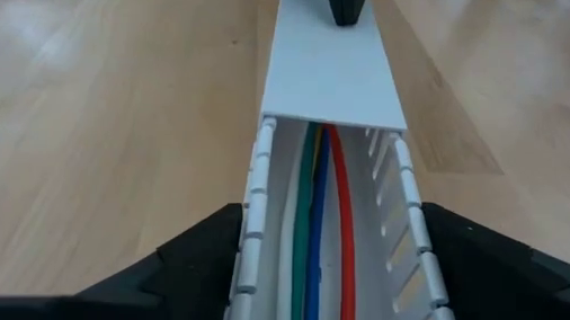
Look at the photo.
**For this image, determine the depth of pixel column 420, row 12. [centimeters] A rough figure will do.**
33cm

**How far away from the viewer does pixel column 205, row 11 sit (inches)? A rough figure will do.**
11in

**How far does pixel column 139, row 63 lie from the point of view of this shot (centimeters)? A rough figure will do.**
22cm

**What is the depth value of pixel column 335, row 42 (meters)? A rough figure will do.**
0.17m

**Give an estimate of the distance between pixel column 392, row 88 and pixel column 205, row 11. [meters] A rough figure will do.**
0.19m

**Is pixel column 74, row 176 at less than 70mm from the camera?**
no

